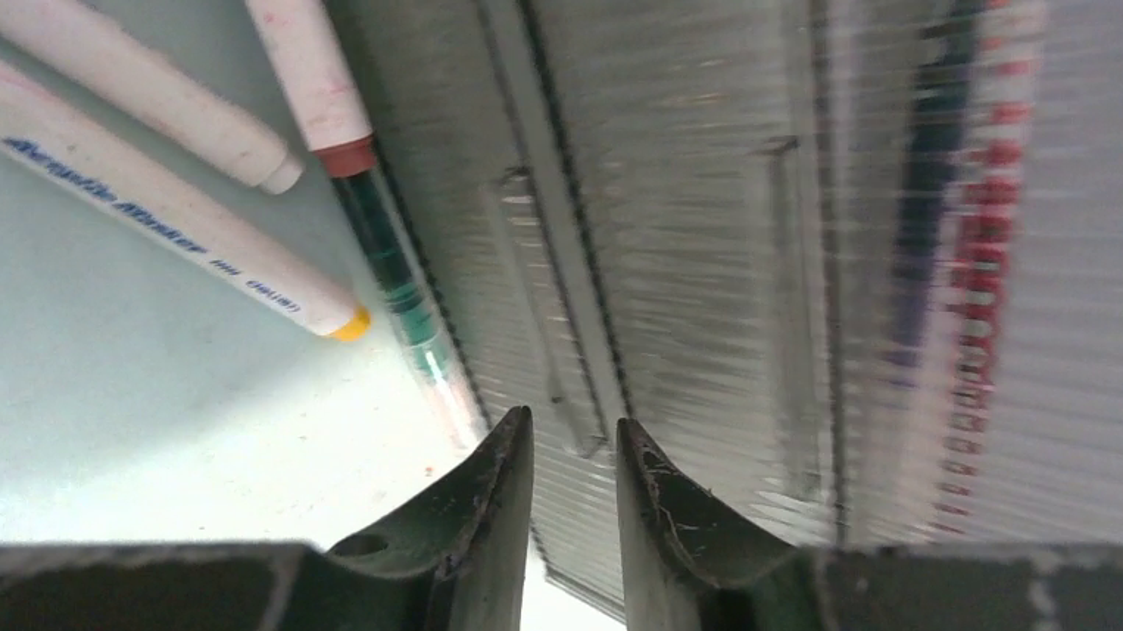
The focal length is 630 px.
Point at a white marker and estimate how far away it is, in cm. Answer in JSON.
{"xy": [6, 111], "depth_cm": 9.7}
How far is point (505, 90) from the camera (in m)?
0.127
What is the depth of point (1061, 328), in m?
0.096
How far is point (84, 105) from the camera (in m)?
0.109
